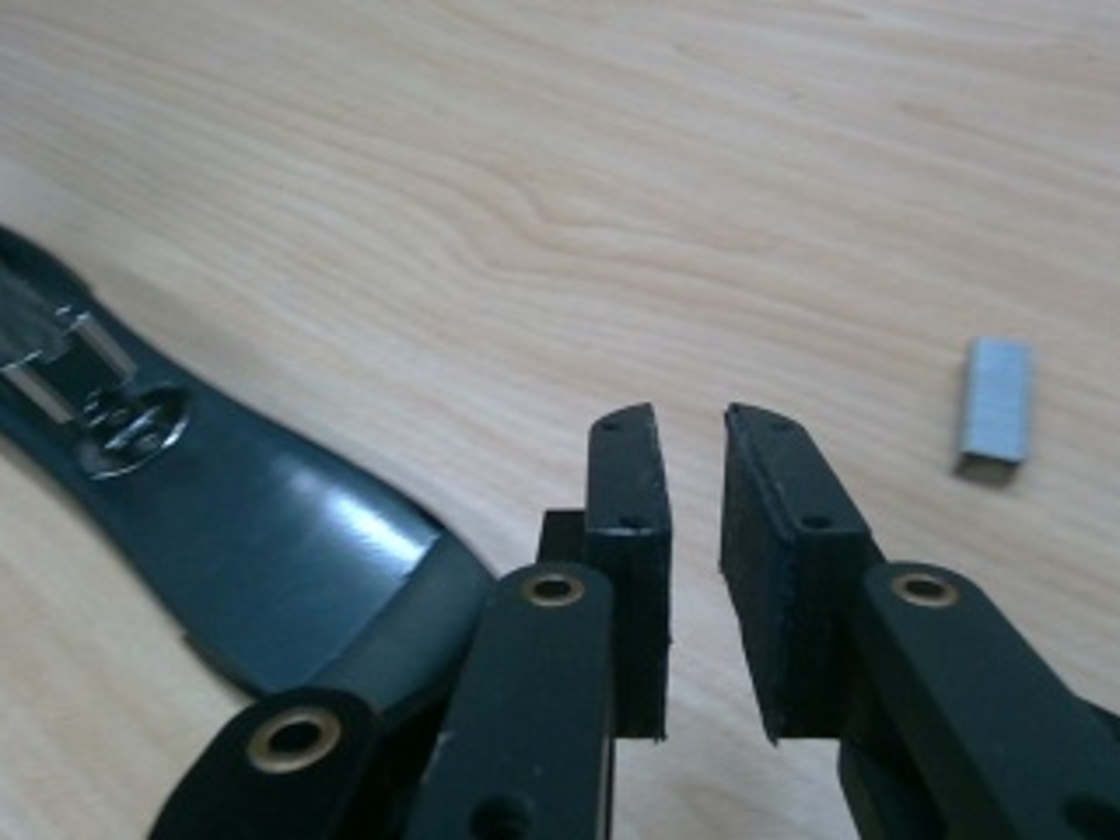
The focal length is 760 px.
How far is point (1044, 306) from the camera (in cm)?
19.9
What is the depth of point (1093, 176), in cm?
22.8
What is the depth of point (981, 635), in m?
0.06
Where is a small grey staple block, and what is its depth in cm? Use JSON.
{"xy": [999, 358], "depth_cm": 17.8}
